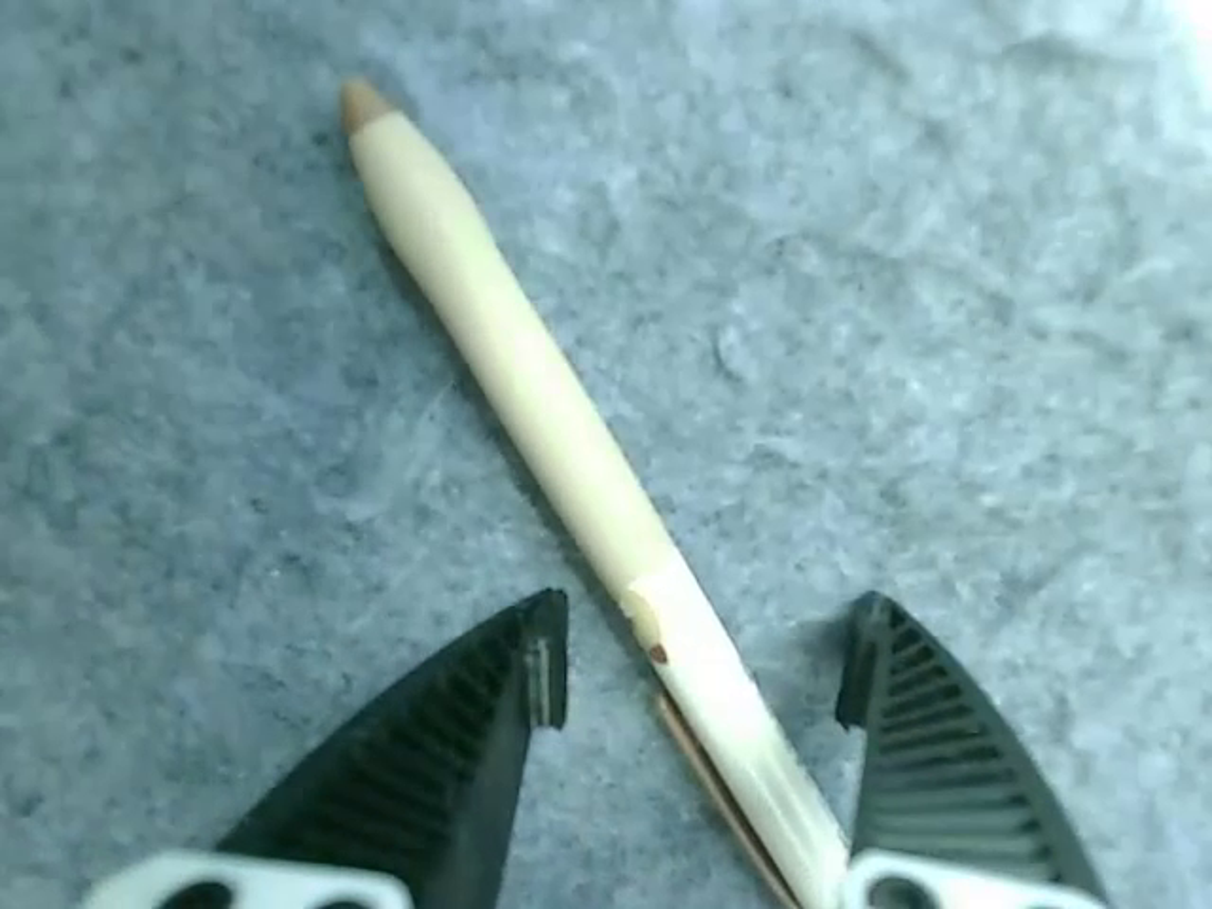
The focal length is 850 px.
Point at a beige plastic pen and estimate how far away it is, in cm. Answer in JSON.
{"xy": [427, 213], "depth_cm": 10.3}
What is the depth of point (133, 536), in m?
0.12
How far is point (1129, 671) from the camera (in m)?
0.12
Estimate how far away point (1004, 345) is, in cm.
11.1
